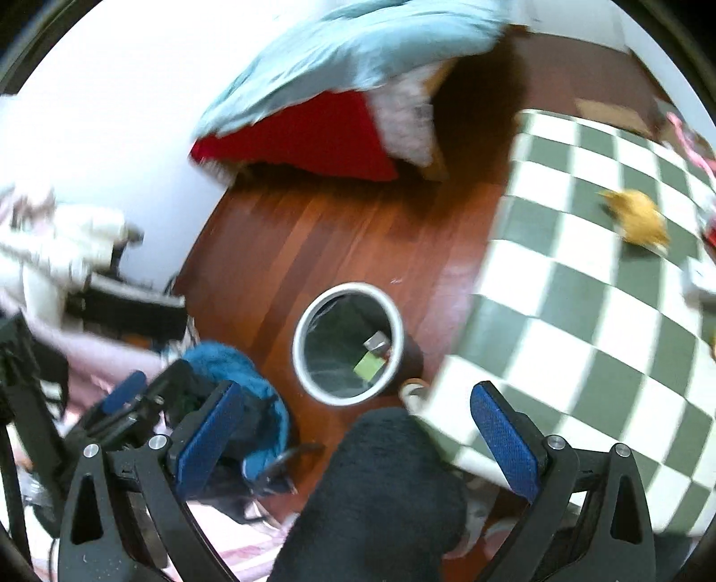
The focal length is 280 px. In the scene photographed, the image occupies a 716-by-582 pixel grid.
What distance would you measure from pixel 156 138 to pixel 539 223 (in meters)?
1.926

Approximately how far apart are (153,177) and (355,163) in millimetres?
1323

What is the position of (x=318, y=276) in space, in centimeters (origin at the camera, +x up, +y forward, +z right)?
(9.8, 101.6, -14.0)

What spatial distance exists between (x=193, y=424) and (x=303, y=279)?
99.8 cm

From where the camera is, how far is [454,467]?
0.239 metres

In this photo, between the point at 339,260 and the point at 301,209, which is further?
the point at 301,209

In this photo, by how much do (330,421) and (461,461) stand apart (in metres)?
0.612

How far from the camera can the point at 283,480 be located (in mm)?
738

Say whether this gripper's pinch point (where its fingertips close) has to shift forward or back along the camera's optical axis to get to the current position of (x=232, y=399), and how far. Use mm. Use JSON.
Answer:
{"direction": "back", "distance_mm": 33}

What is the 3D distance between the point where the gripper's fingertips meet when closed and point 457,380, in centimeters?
17.6

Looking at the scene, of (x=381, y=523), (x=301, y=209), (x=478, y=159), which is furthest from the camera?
(x=301, y=209)

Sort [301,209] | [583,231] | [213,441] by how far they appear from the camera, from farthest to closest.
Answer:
[301,209], [583,231], [213,441]

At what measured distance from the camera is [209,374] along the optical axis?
2.541 ft

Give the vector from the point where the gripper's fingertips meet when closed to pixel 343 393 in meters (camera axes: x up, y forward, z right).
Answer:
(-0.152, 0.429, -0.028)

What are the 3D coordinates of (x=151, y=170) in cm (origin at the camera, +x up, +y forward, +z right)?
(81.8, 120.5, -126.2)

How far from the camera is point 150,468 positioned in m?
0.048

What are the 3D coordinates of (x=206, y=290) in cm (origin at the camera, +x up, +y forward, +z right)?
(7.5, 141.6, -86.1)

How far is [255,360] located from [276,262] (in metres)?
0.432

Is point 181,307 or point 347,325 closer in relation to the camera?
point 347,325

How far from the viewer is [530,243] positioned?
0.895ft

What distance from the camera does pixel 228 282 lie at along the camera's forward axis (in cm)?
132.2

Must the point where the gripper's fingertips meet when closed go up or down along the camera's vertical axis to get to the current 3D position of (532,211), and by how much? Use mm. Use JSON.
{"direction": "up", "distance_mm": 152}

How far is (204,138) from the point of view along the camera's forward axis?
1.206 metres

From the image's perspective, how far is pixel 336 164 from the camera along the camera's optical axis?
96.8 centimetres

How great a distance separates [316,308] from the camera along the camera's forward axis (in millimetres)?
606

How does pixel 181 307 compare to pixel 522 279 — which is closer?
pixel 522 279

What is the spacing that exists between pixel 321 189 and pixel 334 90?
1.982 feet
